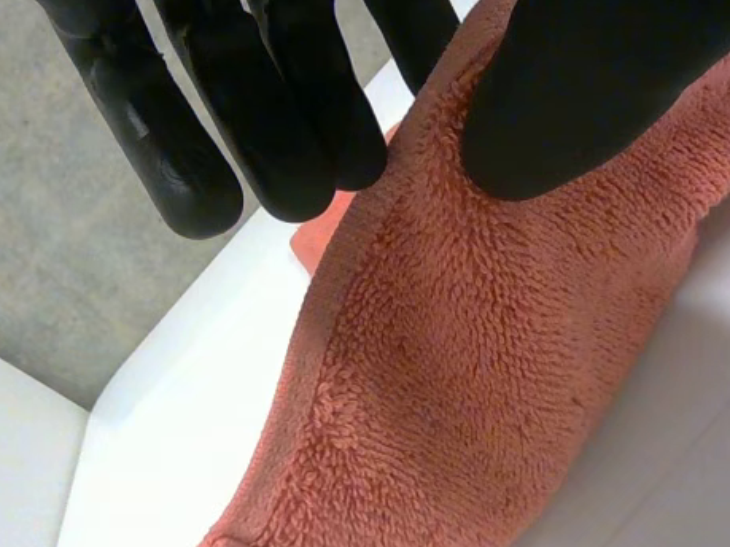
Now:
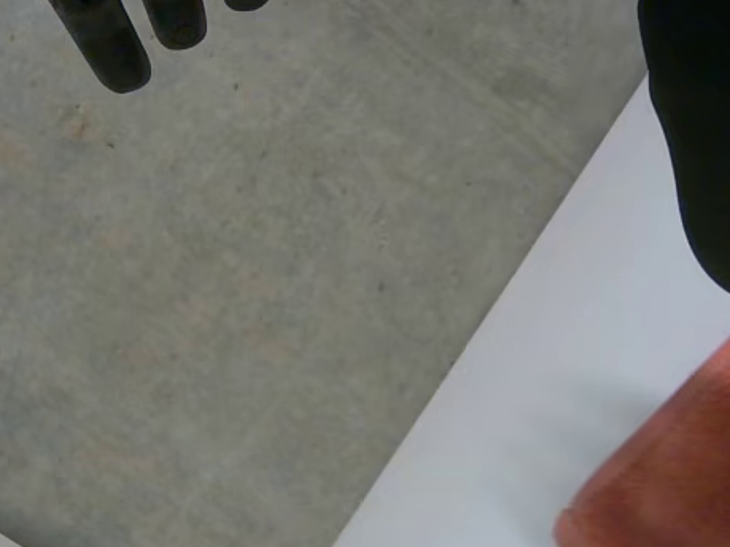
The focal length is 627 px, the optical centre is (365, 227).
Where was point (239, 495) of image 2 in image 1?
[87, 256]
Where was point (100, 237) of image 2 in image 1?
out of view
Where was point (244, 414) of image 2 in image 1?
[95, 183]
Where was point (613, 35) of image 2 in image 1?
out of view
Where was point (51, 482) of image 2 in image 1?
out of view
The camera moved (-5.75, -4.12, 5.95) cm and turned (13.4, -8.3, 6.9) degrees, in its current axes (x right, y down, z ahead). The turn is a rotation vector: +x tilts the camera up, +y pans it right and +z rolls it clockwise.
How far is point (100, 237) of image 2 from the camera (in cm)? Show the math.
Match in image 1: out of view, so can't triangulate
Depth by eye ≈ 55.0 cm
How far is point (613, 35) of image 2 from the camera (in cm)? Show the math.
Match in image 1: out of view, so can't triangulate
Depth by eye ≈ 63.2 cm
